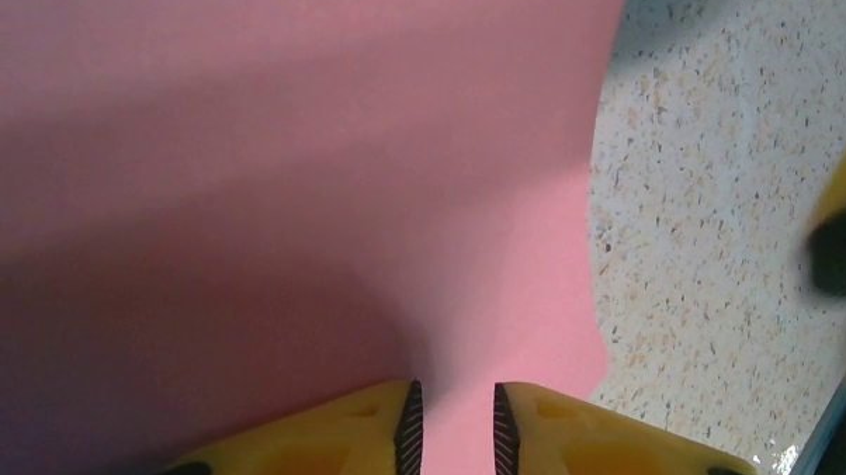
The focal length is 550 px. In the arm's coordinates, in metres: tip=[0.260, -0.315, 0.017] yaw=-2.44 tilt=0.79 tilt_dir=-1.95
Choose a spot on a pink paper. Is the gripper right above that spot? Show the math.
Pink paper: at (298, 106)
Where the gripper would land: (426, 390)
Offset right in the image ~ -0.024 m
Offset up in the image ~ 0.050 m
Image right, in the arm's axes = (cos(yaw), sin(yaw)) = (cos(-2.44), sin(-2.44)) = (-0.764, -0.645)
Image up, in the arm's axes = (-sin(yaw), cos(yaw)) = (0.645, -0.764)
Move = offset right * image right + offset up * image up = -0.024 * (-0.764, -0.645) + 0.050 * (0.645, -0.764) = (0.051, -0.023) m
Goal = tip + move = (0.260, -0.315) + (0.051, -0.023) = (0.311, -0.338) m
Length of the move = sqrt(0.051**2 + (-0.023)**2) = 0.056 m
Lined up (within 0.02 m)? 0.056 >= 0.02, so no
